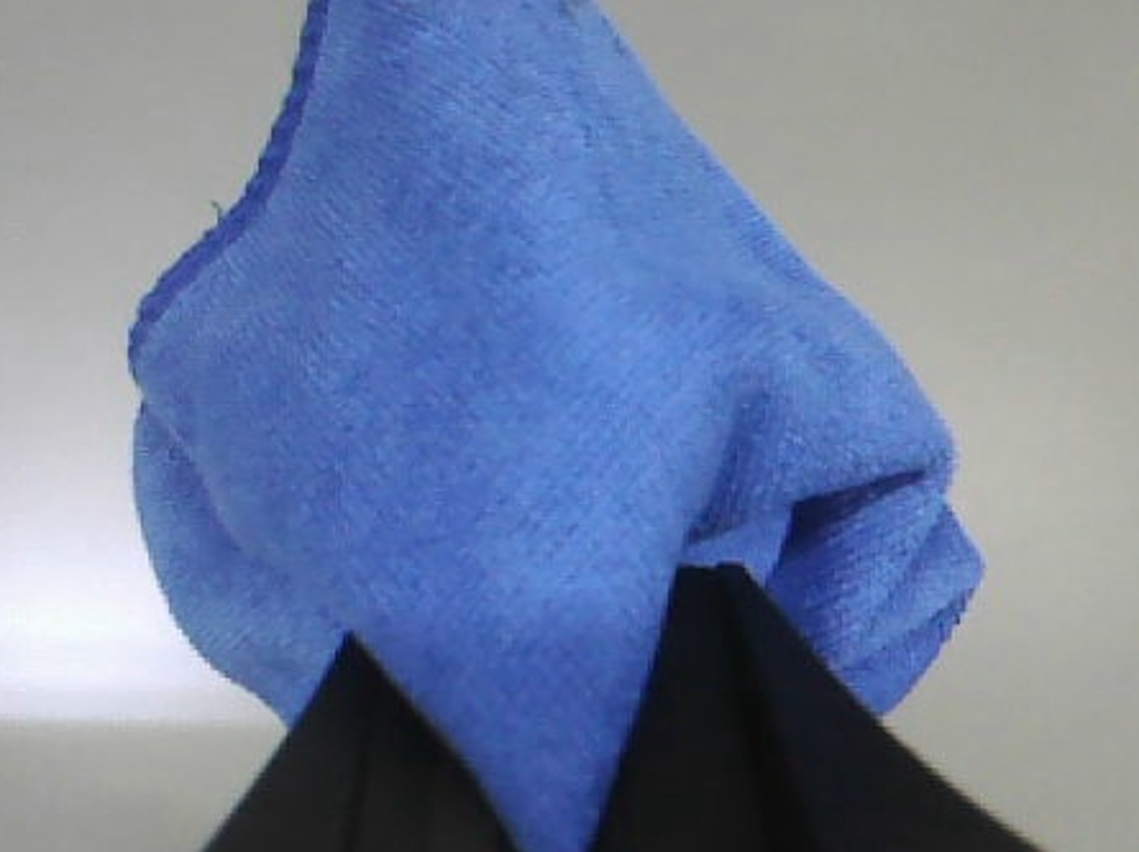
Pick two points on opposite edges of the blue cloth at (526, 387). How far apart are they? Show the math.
True span: about 7.4 cm
Opposite edges: (211, 659), (746, 198)
Span in the image = sqrt((746 - 211)^2 + (659 - 198)^2) = 706 px
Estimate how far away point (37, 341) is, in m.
1.076
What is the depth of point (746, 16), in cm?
124.0
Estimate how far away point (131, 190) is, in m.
1.123
